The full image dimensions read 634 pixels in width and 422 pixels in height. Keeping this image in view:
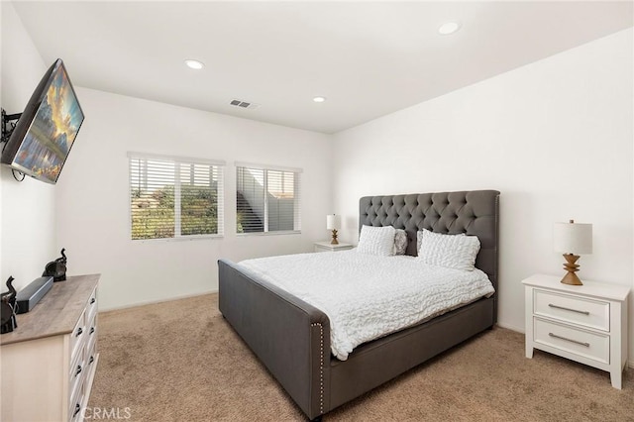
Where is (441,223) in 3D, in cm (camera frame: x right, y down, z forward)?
(142, 14, 325)

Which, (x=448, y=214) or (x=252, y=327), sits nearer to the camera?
(x=252, y=327)

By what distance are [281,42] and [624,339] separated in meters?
3.44

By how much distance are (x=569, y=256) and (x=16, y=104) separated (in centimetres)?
430

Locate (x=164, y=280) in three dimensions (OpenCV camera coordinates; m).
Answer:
(-1.99, 0.91, 3.72)

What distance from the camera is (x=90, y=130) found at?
129 inches

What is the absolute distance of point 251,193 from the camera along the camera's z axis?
14.6 feet

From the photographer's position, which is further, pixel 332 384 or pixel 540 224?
pixel 540 224

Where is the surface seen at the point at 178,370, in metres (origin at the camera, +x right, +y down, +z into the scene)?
(-1.05, 1.21, 2.16)

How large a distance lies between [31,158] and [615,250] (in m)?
4.17

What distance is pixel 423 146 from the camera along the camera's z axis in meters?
3.65

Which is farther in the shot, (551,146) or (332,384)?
(551,146)

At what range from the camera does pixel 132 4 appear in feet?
6.22

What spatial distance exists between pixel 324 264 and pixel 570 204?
226cm

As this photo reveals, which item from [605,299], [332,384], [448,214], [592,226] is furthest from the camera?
[448,214]

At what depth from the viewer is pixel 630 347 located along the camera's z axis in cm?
220

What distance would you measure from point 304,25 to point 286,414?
2.63 metres

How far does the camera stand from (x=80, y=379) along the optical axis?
64.9 inches

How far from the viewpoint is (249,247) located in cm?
437

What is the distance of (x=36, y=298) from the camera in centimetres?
164

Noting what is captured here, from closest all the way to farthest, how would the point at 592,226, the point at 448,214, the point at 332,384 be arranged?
the point at 332,384
the point at 592,226
the point at 448,214

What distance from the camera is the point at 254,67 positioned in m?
2.74

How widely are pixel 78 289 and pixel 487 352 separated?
126 inches
